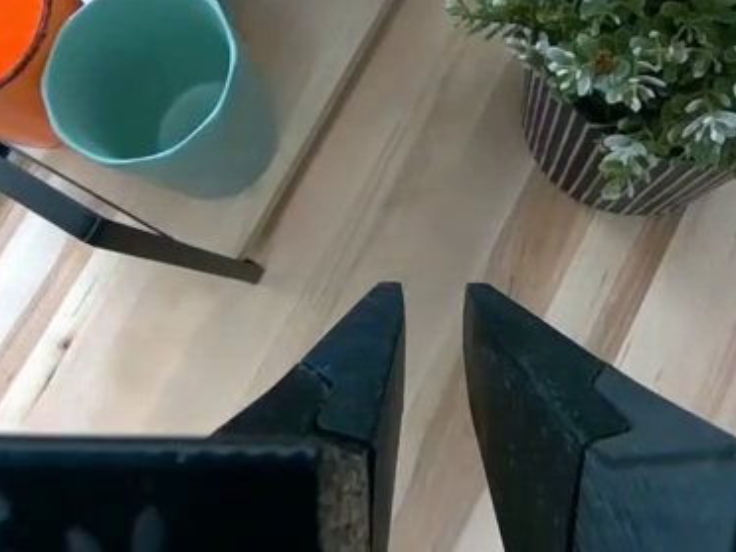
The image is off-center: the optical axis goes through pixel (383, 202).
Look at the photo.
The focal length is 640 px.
[request] In the camera frame (x right, y down, z forward), what are the coordinates of the teal mug if the origin is placed at the point where the gripper's fingertips meet? Use centimetres.
[reply] (-13.4, -7.9, 23.3)
[request] What is the position of the potted plant relative to the gripper's fingertip point, as x, y, z in centimetres with camera axes x right, y down, z forward?
[reply] (9.4, -7.6, 8.9)
